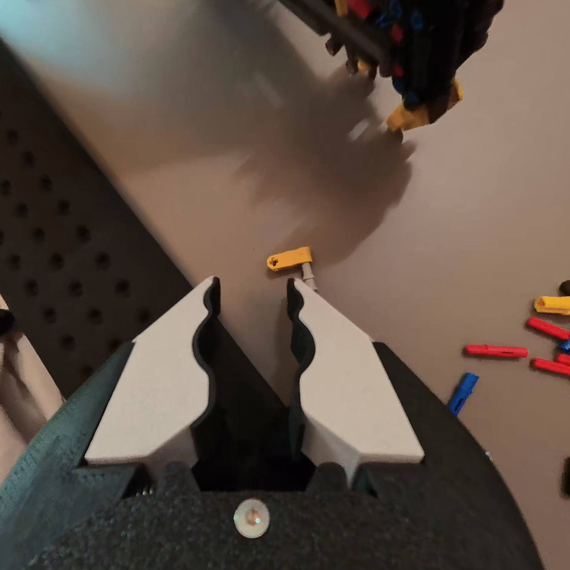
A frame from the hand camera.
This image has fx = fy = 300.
The dark perforated strip at x=17, y=187 vs point x=192, y=337, which is nearer the lens? Tell me briefly.
Answer:
Going with point x=192, y=337.
What's the as-the-crow-flies distance from point x=478, y=149 to the dark perforated strip at x=17, y=187? Tell me briefly.
Answer:
Close to 0.260 metres.
How far off is point x=537, y=143 from whoever took this picture? Tell me briefly.
Answer:
About 0.162 metres.
nearer the camera? point x=402, y=314 or point x=418, y=113
Tell me briefly.
Answer:
point x=418, y=113
What's the range from the camera to point x=478, y=149? Tell me briefly.
Answer:
About 0.165 metres from the camera.
Quick one: depth of point x=98, y=218? Tell me briefly.
Answer:
The depth is 0.168 metres.
